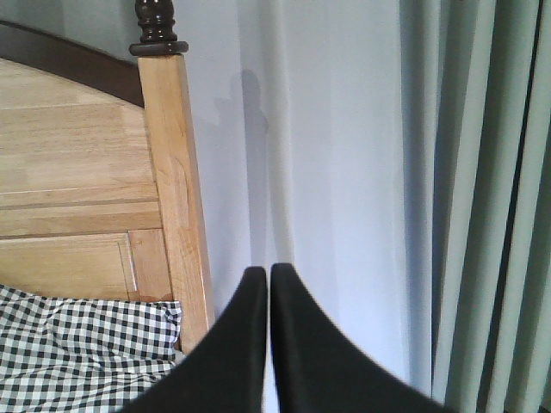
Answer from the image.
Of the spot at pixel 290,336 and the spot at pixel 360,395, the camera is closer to the spot at pixel 360,395.
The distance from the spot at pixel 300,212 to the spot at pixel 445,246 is 38.0 cm.
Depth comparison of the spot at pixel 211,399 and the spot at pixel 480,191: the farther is the spot at pixel 480,191.
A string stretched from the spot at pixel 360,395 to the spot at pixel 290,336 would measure 2.2 cm.
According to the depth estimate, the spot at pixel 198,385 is 6.6 cm from the camera.
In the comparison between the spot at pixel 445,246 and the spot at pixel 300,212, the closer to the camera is the spot at pixel 300,212.
